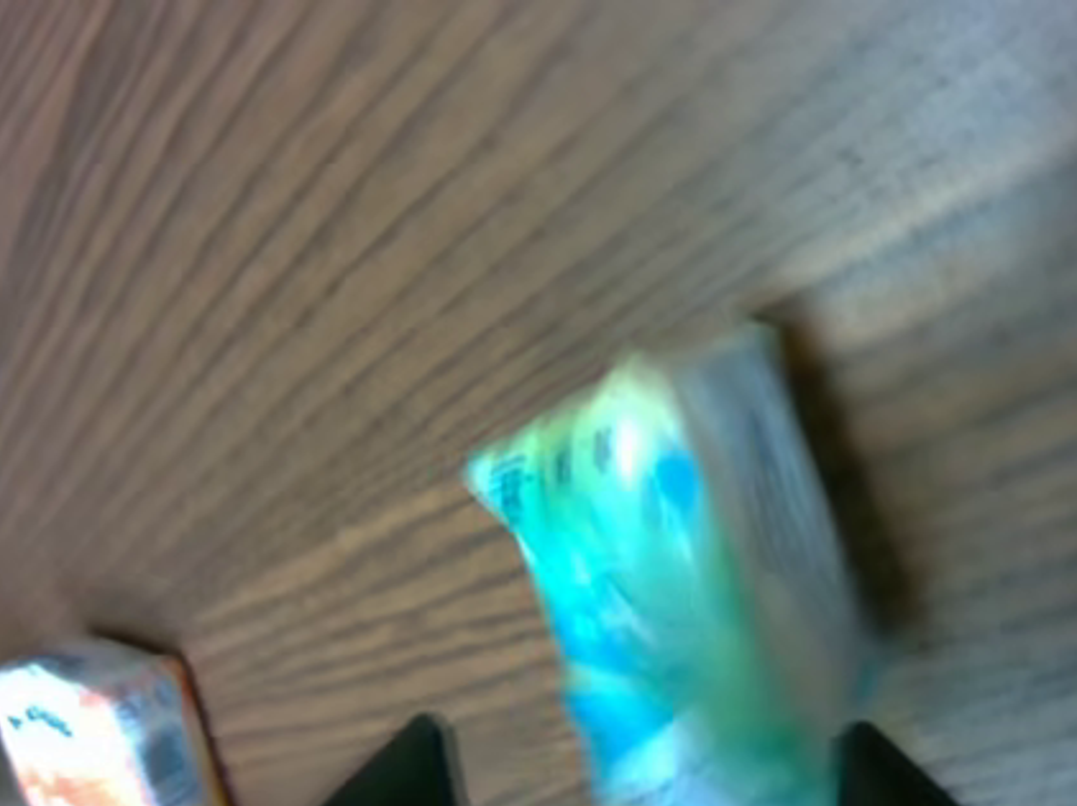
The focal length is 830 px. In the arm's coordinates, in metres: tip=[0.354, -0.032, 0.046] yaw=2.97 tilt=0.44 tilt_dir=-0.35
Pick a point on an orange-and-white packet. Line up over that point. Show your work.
Orange-and-white packet: pixel (90, 702)
Spot straight below the gripper: (685, 729)
Gap right in the image ≈ -0.189 m
Gap up in the image ≈ -0.075 m (measured in the arm's xy plane; from this camera angle, the point appears above the landing spot)
Image right, in the arm's axes = (cos(yaw), sin(yaw)) = (cos(2.97), sin(2.97)) = (-0.985, 0.171)
Image up, in the arm's axes = (-sin(yaw), cos(yaw)) = (-0.171, -0.985)
Move = gap right × image right + gap up × image up = -0.189 × (-0.985, 0.171) + (-0.075) × (-0.171, -0.985) = (0.199, 0.042) m
New position = tip + move = (0.354, -0.032) + (0.199, 0.042) = (0.553, 0.010) m
Length of the move = √(0.199² + 0.042²) = 0.203 m
Lined up to begin with (within 0.02 m)? 0.203 ≥ 0.02, so no
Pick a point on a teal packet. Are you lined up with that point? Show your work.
Teal packet: pixel (653, 489)
Spot straight below the gripper: (685, 729)
Gap right in the image ≈ -0.007 m
Gap up in the image ≈ 0.027 m
Image right, in the arm's axes = (cos(yaw), sin(yaw)) = (cos(2.97), sin(2.97)) = (-0.985, 0.171)
Image up, in the arm's axes = (-sin(yaw), cos(yaw)) = (-0.171, -0.985)
Move = gap right × image right + gap up × image up = -0.007 × (-0.985, 0.171) + 0.027 × (-0.171, -0.985) = (0.002, -0.028) m
New position = tip + move = (0.354, -0.032) + (0.002, -0.028) = (0.356, -0.060) m
Length of the move = √(0.002² + (-0.028)²) = 0.028 m
Lined up (within 0.02 m)? 0.028 ≥ 0.02, so no
